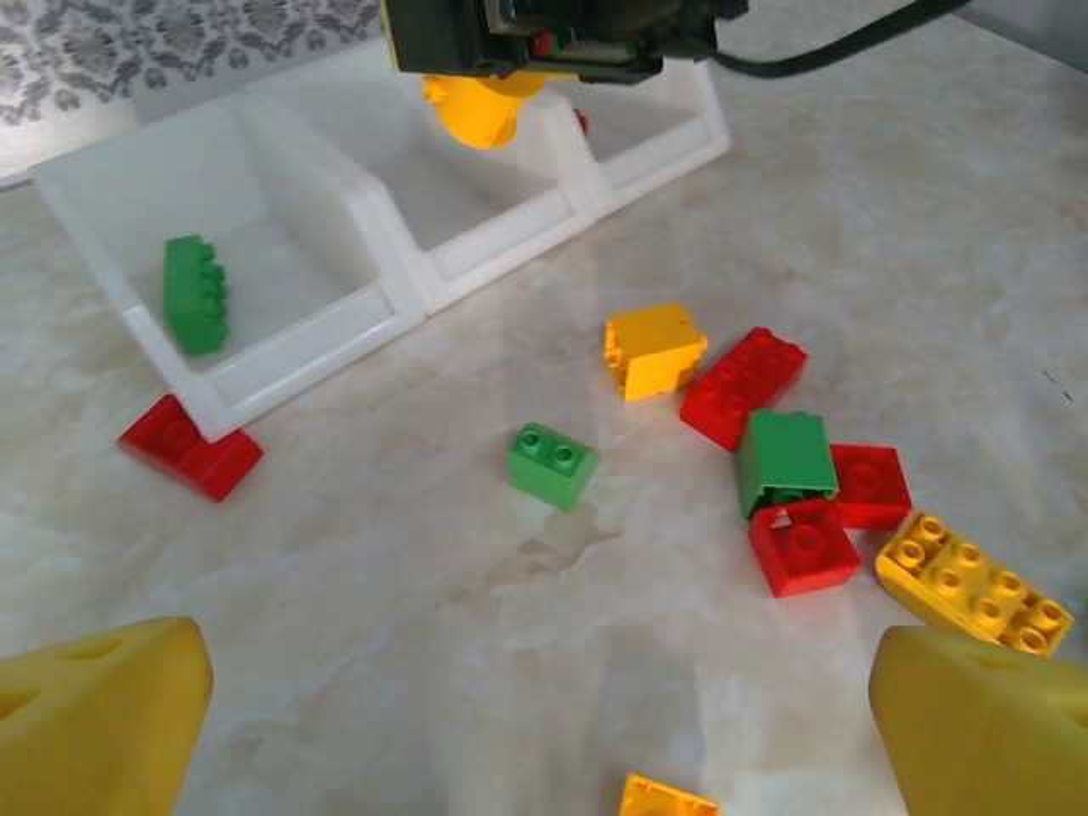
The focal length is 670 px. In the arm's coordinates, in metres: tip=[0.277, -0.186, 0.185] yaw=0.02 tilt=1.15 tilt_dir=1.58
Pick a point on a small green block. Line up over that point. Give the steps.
Small green block: at (553, 464)
Going straight down, the gripper lands: below the image
Offset right in the image ≈ 0.009 m
Offset up in the image ≈ 0.132 m
Image right, in the arm's axes = (cos(yaw), sin(yaw)) = (cos(0.02), sin(0.02)) = (1.000, 0.020)
Image up, in the arm's axes = (-sin(yaw), cos(yaw)) = (-0.020, 1.000)
Move = offset right · image right + offset up · image up = 0.009 · (1.000, 0.020) + 0.132 · (-0.020, 1.000) = (0.006, 0.132) m
Goal = tip + move = (0.277, -0.186) + (0.006, 0.132) = (0.283, -0.054) m
Length of the move = √(0.006² + 0.132²) = 0.132 m
Lined up to begin with (within 0.02 m)? 0.132 ≥ 0.02, so no
